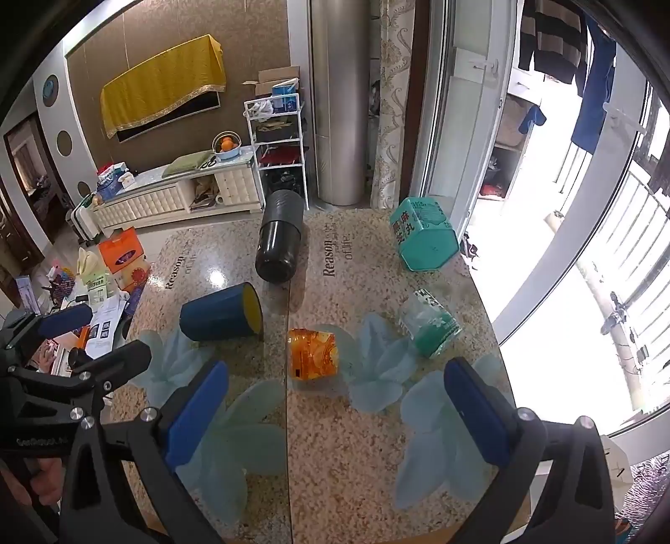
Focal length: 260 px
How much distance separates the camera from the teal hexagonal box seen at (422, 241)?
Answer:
37.4 centimeters
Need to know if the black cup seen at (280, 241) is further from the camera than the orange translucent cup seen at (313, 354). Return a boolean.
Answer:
True
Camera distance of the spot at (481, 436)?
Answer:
7.1 centimeters
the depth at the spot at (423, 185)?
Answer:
142.4 centimeters
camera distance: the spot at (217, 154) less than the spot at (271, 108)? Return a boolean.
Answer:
False
